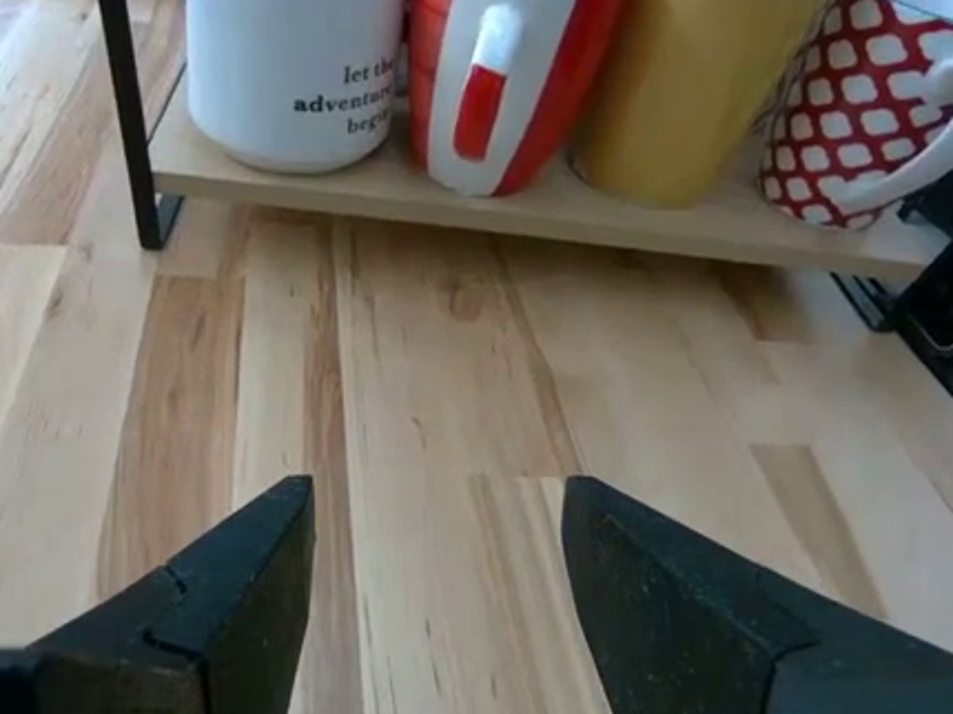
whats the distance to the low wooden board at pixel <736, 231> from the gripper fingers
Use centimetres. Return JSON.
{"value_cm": 32.3}

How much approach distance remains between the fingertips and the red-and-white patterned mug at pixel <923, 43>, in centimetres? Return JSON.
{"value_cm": 23.6}

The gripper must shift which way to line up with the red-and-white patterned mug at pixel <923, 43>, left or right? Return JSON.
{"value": "right"}

